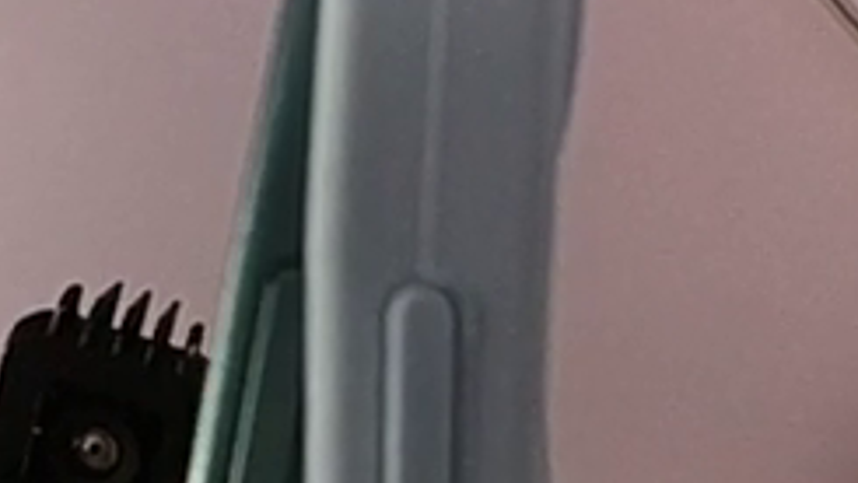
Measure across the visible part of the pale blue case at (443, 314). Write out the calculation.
Real size ≈ 1.0 cm
Endpoints: (307, 307), (548, 321)
Size in pixels = √((548 - 307)² + (321 - 307)²) = 241 px
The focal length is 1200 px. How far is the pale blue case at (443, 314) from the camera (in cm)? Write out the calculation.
Distance from the camera = focal length × real size / size in pixels = 1200 × 1.0 / 241 = 5.0 cm
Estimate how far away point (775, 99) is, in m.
0.74
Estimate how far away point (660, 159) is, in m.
0.72
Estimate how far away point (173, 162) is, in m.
0.67
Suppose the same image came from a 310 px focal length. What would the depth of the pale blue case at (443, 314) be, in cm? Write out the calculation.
Distance from the camera = focal length × real size / size in pixels = 310 × 1.0 / 241 = 1.3 cm
